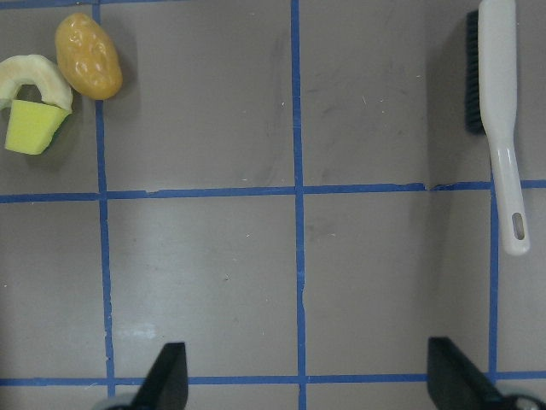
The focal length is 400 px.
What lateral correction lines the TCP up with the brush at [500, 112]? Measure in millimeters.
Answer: Right by 226 millimeters
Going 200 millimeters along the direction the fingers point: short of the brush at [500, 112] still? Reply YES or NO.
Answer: YES
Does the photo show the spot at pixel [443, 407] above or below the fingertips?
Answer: Below
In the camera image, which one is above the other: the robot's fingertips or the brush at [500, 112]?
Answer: The brush at [500, 112]
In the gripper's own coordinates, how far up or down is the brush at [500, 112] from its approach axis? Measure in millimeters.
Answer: Up by 130 millimeters
